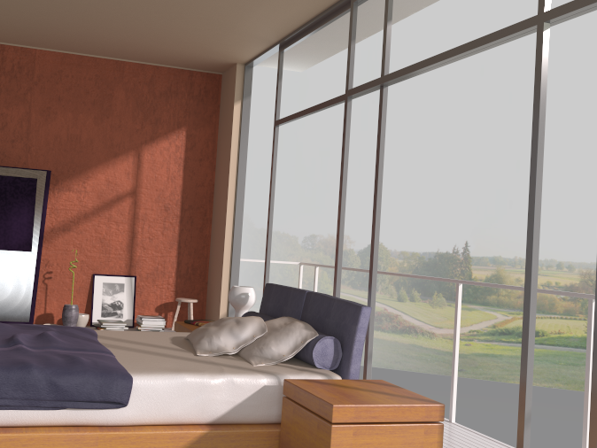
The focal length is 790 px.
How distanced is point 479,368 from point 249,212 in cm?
890

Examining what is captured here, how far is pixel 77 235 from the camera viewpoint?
827 cm

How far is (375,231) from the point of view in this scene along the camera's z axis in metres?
5.31

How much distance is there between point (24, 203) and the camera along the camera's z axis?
25.2ft

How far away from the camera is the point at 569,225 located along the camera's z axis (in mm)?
23231

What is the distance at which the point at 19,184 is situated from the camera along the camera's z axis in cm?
768

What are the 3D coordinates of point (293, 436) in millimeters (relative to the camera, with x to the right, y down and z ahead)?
(-25, 1031, 3844)

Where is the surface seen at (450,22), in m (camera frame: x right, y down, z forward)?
(4.75, -6.31, 24.62)

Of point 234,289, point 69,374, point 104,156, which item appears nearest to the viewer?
point 69,374

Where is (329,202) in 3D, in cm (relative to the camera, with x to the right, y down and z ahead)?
(102, -71, 2556)

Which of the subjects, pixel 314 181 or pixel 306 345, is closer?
pixel 306 345

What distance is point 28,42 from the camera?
25.9ft

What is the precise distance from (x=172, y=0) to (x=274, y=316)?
2680 millimetres

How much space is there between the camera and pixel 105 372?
150 inches

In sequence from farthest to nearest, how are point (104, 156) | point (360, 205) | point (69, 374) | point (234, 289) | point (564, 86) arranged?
point (360, 205)
point (564, 86)
point (104, 156)
point (234, 289)
point (69, 374)

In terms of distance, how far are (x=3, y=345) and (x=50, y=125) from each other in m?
4.41

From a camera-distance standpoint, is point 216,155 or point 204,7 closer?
point 204,7

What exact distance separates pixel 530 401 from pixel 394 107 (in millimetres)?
21928

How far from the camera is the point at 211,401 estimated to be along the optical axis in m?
3.98

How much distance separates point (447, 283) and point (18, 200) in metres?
18.3

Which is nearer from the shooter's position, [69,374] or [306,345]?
[69,374]

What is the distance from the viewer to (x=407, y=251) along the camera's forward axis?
81.0 ft

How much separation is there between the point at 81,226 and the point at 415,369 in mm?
17781
